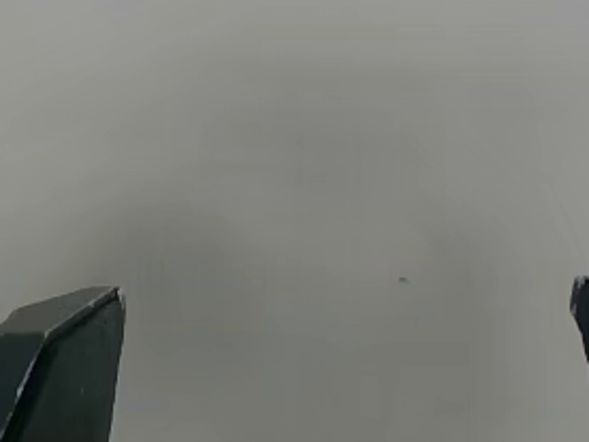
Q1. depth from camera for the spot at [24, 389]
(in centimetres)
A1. 7.0

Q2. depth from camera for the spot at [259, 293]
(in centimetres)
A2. 16.1

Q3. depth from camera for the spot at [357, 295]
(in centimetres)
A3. 16.2

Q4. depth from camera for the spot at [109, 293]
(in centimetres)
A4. 9.8

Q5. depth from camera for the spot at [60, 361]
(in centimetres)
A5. 7.6

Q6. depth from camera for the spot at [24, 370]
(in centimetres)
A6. 7.2

